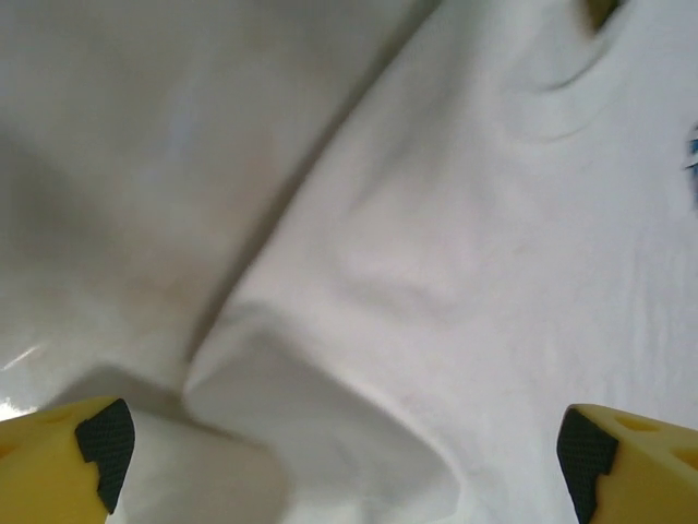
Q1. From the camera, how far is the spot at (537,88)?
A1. The distance from the camera to the spot at (537,88) comes out to 20.3 centimetres.

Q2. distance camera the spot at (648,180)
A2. The spot at (648,180) is at a depth of 28.5 centimetres.

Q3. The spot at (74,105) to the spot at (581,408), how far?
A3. Taking depth into account, the spot at (74,105) and the spot at (581,408) are 14.0 centimetres apart.

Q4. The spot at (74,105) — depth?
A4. The distance from the camera to the spot at (74,105) comes out to 11.0 centimetres.

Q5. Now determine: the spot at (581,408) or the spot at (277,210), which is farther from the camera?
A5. Of the spot at (581,408) and the spot at (277,210), the more remote from the camera is the spot at (277,210).

